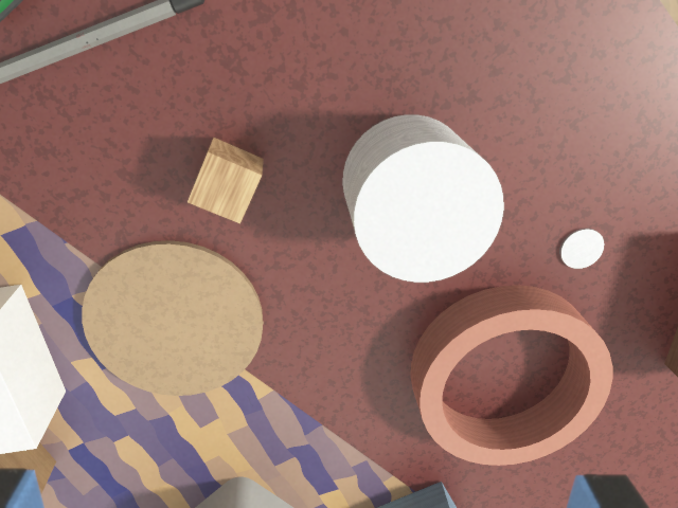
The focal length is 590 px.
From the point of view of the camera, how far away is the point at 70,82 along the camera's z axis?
0.240 metres

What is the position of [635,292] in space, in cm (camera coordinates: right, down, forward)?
(15.3, 2.0, 31.1)

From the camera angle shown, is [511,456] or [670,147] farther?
[511,456]

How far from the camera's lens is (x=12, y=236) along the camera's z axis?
0.268m

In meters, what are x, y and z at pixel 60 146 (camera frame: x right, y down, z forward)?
(-0.121, -0.047, 0.251)

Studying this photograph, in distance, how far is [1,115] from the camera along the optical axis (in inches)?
9.59

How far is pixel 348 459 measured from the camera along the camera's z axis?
0.345 m

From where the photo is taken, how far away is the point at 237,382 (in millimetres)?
315

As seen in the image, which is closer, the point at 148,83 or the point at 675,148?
the point at 148,83

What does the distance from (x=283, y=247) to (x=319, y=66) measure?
8.5 cm

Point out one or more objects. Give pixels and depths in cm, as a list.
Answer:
- pencil [59, 50]: 22.9 cm
- coin [582, 248]: 29.4 cm
- coaster [173, 318]: 28.9 cm
- cylinder [421, 199]: 22.7 cm
- block [227, 180]: 24.0 cm

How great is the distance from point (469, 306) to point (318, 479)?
145 mm

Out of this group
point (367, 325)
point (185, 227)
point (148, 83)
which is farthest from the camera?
point (367, 325)

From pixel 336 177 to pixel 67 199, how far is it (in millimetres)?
123

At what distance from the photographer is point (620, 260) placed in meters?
0.302

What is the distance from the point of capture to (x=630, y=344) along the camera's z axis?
32.6 cm

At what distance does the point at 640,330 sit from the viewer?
0.322 metres

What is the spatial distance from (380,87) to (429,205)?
6.1 centimetres
